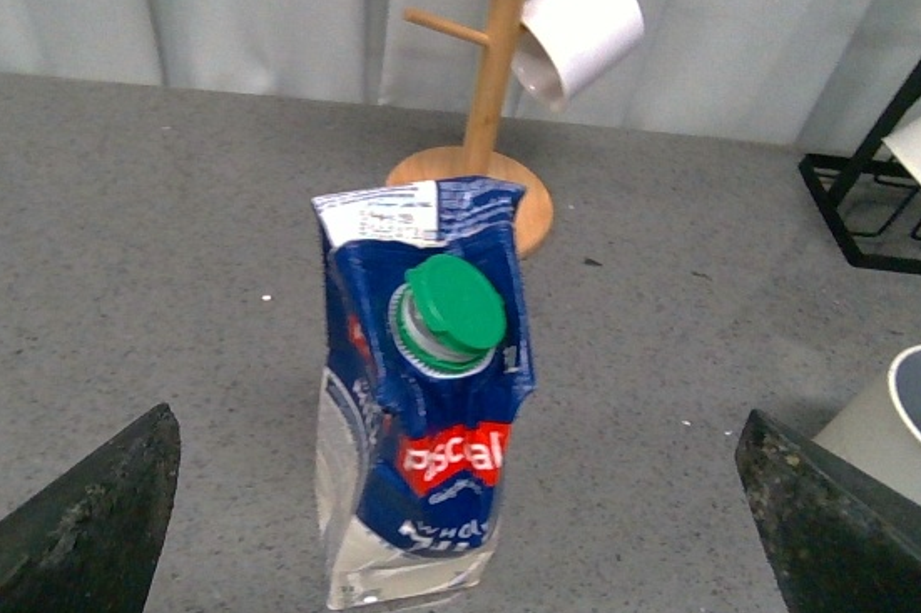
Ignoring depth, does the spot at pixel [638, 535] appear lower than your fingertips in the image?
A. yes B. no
A
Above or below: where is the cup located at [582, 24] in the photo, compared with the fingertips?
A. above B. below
A
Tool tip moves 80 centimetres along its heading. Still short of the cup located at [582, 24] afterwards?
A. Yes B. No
B
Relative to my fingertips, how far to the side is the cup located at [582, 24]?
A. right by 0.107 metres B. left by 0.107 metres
A
